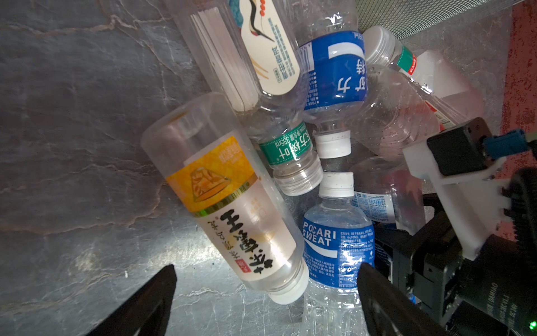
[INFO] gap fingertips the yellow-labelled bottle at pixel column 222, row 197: 4.4 cm
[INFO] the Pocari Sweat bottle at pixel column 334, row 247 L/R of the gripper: right
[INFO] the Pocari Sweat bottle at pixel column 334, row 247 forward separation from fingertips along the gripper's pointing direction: 4.8 cm
